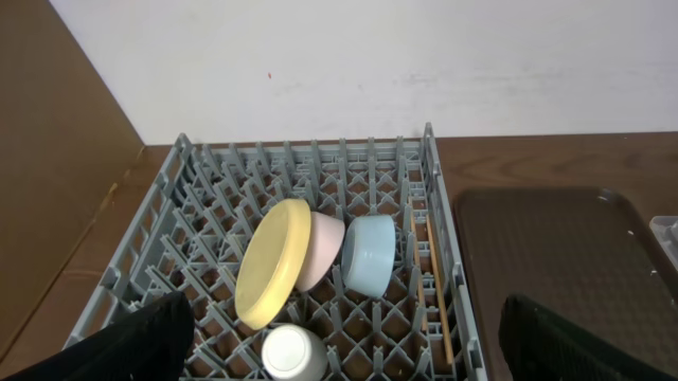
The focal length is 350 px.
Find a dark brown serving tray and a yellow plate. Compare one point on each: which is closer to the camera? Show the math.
Dark brown serving tray: pixel (558, 245), depth ≈ 55.5 cm
Yellow plate: pixel (279, 243), depth ≈ 43.1 cm
Depths: 43.1 < 55.5
Closer to the camera: yellow plate
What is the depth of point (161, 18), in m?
0.604
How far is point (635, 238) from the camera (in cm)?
55.1
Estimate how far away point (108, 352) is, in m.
0.069
